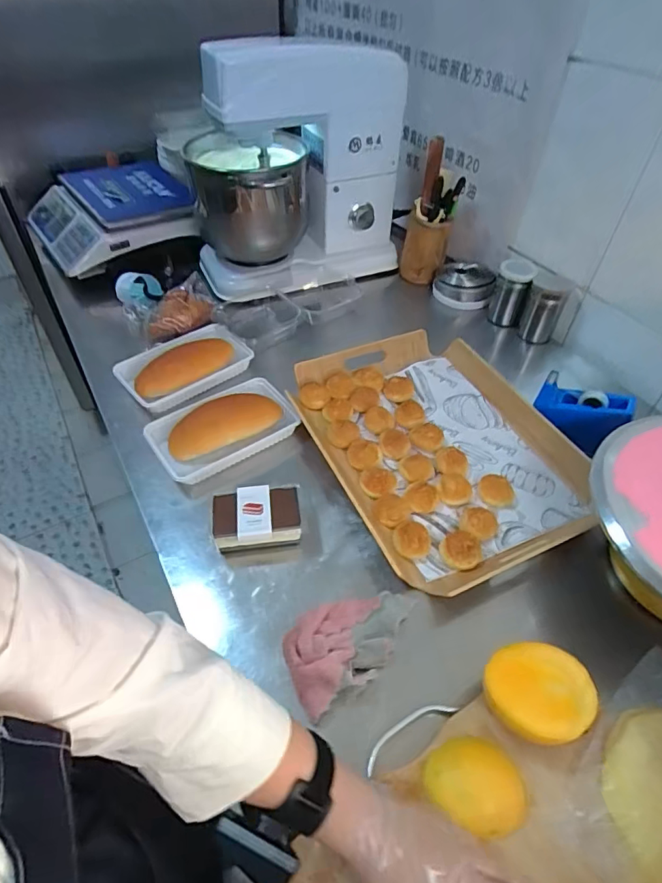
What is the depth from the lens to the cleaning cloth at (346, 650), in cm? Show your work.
Edges: (294, 690), (409, 598)
True span across the view ≈ 15.9 cm
Apparent span = √((409 - 294)² + (690 - 598)²) = 147 px
Focal length ≈ 480 px
Depth = focal length × true span / apparent span = 480 × 15.9 / 147 = 51.9 cm
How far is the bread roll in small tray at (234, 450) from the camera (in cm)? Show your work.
Edges: (159, 460), (285, 397)
True span across the view ≈ 20.8 cm
Apparent span = √((285 - 159)² + (460 - 397)²) = 141 px
Depth = focal length × true span / apparent span = 480 × 20.8 / 141 = 70.8 cm
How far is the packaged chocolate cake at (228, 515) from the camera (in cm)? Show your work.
Edges: (212, 525), (300, 514)
True span across the view ≈ 11.3 cm
Apparent span = √((300 - 212)² + (525 - 514)²) = 89 px
Depth = focal length × true span / apparent span = 480 × 11.3 / 89 = 60.9 cm
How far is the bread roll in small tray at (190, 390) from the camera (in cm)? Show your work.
Edges: (129, 393), (243, 341)
True span across the view ≈ 20.6 cm
Apparent span = √((243 - 129)² + (393 - 341)²) = 125 px
Depth = focal length × true span / apparent span = 480 × 20.6 / 125 = 79.1 cm
